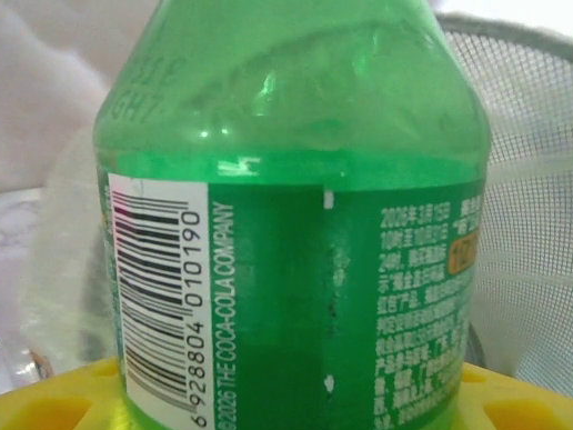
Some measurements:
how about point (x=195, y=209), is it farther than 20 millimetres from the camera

yes

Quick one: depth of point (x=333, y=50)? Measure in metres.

0.051 metres from the camera.

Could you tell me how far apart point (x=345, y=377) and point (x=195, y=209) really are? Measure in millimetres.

Approximately 26 millimetres.

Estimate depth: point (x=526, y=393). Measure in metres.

0.073 metres, roughly.

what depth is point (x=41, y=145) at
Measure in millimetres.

Depth: 471 millimetres.

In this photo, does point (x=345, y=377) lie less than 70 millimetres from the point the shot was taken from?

yes

